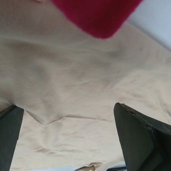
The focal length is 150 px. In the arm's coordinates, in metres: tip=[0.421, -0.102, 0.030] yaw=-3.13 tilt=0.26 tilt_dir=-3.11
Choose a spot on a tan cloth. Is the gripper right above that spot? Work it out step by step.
Tan cloth: at (65, 89)
Spot straight below the gripper: (67, 96)
Gap right in the picture ≈ -0.002 m
Gap up in the picture ≈ 0.012 m
Picture right, in the arm's axes = (cos(yaw), sin(yaw)) = (cos(-3.13), sin(-3.13)) = (-1.000, -0.012)
Picture up, in the arm's axes = (-sin(yaw), cos(yaw)) = (0.012, -1.000)
Move = gap right × picture right + gap up × picture up = -0.002 × (-1.000, -0.012) + 0.012 × (0.012, -1.000) = (0.002, -0.012) m
Target = tip + move = (0.421, -0.102) + (0.002, -0.012) = (0.423, -0.114) m
Distance to move = √(0.002² + (-0.012)²) = 0.012 m
Lined up (within 0.02 m)? 0.012 < 0.02, so yes
